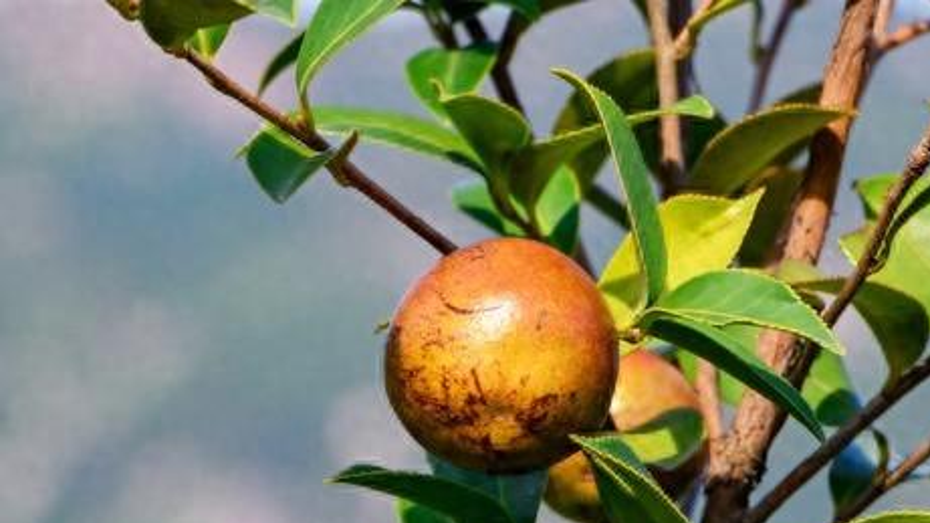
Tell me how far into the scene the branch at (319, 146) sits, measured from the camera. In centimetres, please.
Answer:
61.0 centimetres.
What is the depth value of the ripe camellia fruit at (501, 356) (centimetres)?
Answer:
57.8 centimetres.
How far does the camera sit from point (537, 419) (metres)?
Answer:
0.580 metres.
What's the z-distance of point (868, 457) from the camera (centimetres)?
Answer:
73.1 centimetres.
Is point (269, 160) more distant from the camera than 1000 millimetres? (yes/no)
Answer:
No.
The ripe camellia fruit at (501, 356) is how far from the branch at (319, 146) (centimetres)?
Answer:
6.2 centimetres.
